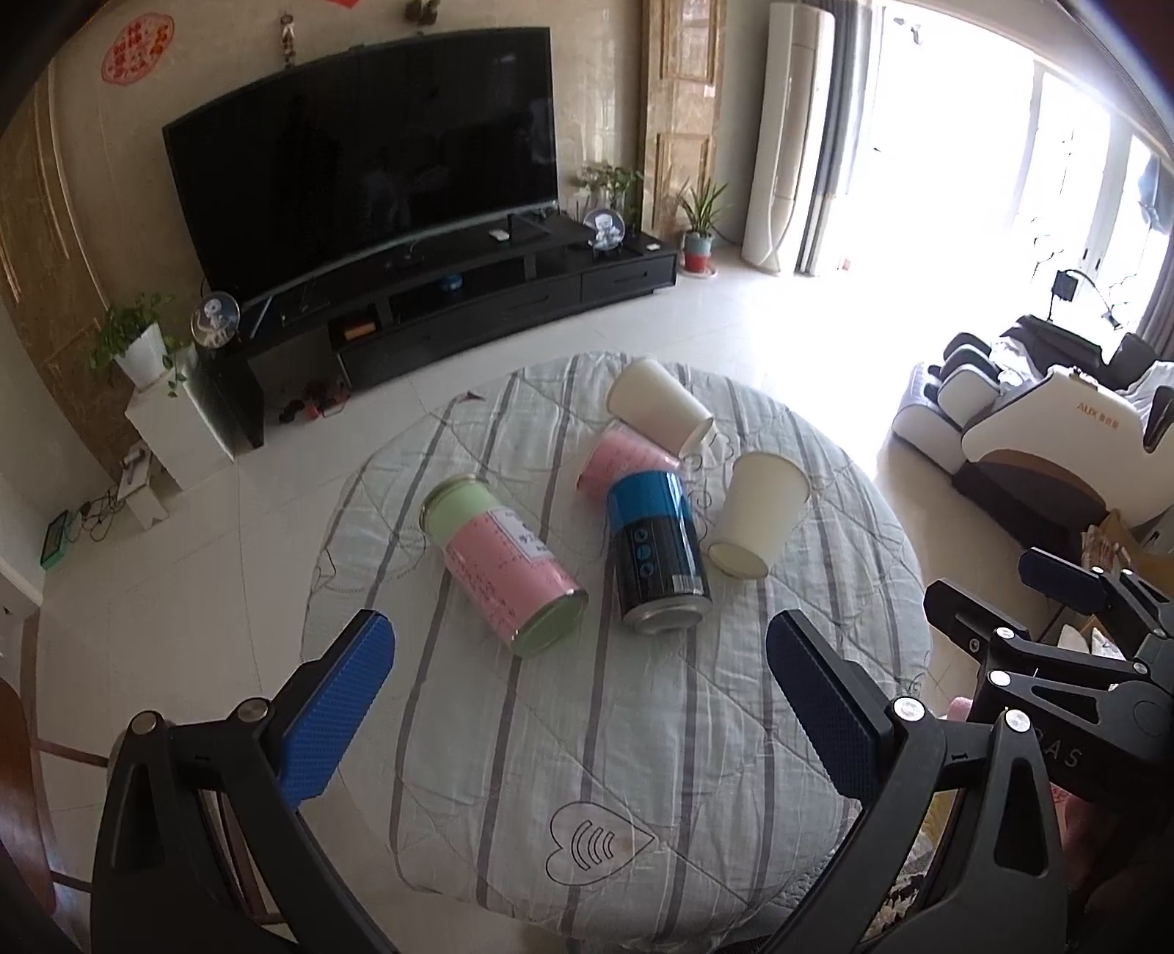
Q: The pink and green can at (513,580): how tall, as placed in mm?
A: 63
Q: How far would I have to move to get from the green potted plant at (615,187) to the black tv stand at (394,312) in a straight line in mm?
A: 1238
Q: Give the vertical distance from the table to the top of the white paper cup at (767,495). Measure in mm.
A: 63
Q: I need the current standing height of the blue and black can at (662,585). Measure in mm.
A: 57
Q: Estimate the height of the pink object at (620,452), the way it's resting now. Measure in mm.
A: 60
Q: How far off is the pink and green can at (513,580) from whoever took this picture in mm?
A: 290
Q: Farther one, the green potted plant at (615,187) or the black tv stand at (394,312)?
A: green potted plant
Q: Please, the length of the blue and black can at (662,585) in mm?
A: 122
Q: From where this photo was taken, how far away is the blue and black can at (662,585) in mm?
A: 293
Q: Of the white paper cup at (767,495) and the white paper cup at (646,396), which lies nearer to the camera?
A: white paper cup at (767,495)
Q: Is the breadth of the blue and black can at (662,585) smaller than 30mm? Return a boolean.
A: False
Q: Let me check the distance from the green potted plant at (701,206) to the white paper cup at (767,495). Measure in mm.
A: 2352
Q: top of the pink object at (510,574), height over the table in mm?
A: 63
